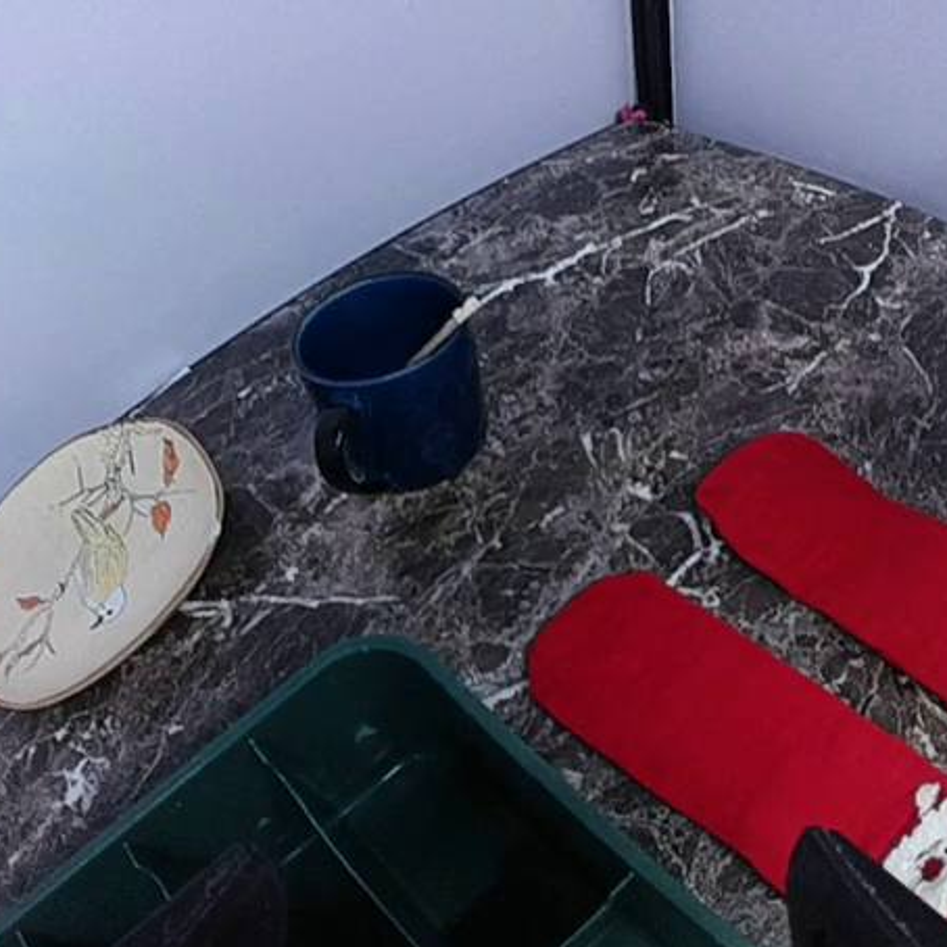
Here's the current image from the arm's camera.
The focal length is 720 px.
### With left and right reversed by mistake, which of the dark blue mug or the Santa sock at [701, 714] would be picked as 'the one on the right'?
the dark blue mug

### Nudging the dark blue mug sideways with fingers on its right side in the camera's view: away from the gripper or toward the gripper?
away from the gripper

